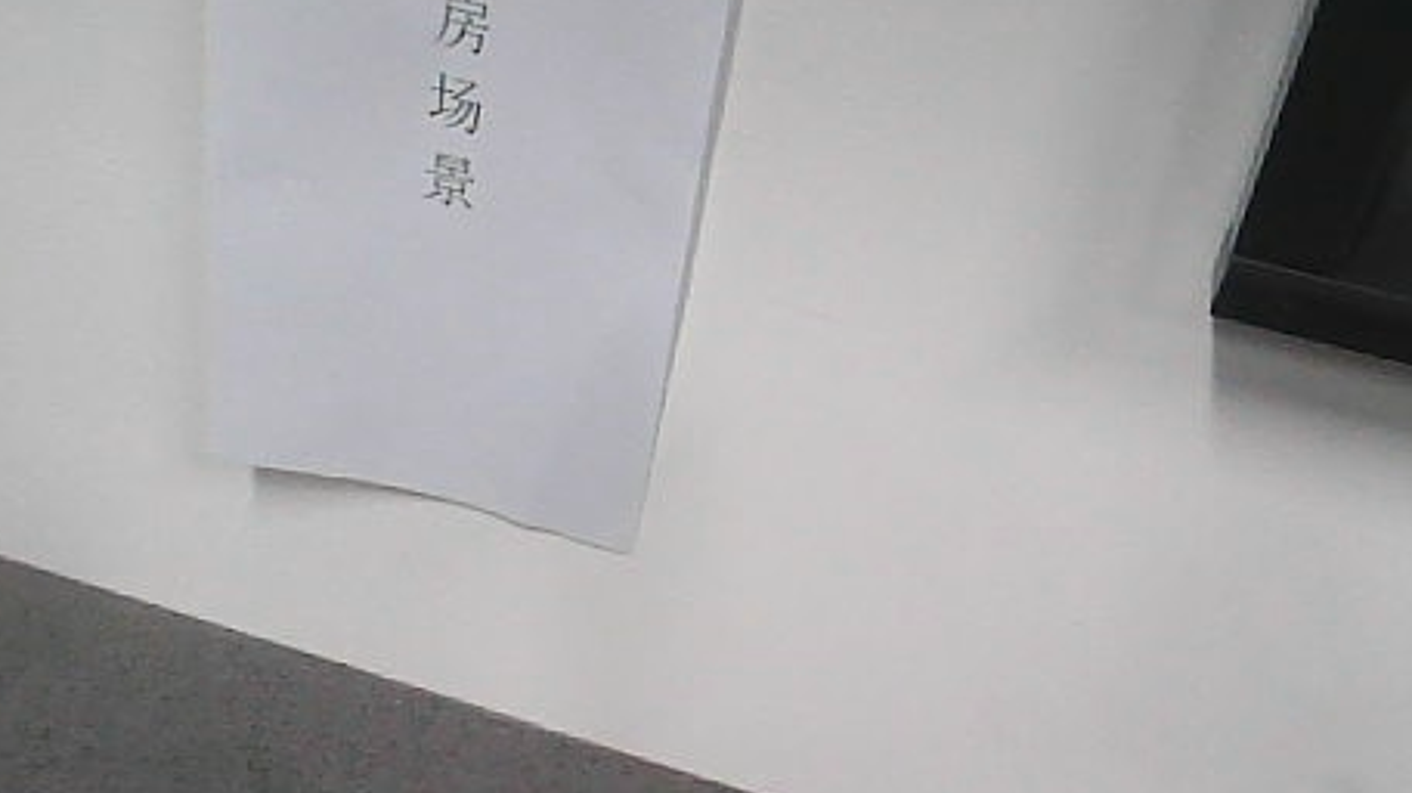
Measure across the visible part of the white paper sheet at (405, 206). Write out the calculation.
Physical span: about 21.1 cm
Opposite edges: (208, 200), (694, 216)
Apparent span = sqrt((694 - 208)^2 + (216 - 200)^2) = 486 px
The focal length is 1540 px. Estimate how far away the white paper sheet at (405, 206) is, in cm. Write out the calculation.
Depth = focal length * physical span / apparent span = 1540 * 21.1 / 486 = 66.9 cm
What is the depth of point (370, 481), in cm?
73.1
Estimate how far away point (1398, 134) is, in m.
0.493
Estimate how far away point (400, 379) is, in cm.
69.7
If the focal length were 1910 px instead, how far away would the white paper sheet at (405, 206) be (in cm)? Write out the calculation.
Depth = focal length * physical span / apparent span = 1910 * 21.1 / 486 = 82.9 cm
